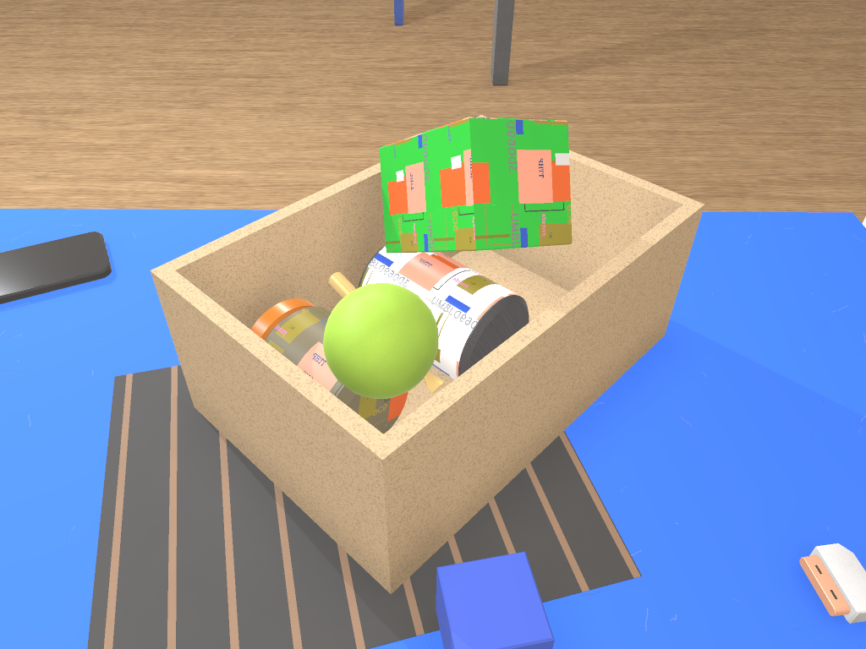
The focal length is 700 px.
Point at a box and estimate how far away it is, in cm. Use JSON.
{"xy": [478, 187], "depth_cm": 39.6}
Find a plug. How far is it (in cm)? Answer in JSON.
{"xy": [837, 580], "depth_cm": 38.2}
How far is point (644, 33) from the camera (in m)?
2.868
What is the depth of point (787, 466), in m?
0.456
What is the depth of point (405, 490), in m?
0.339
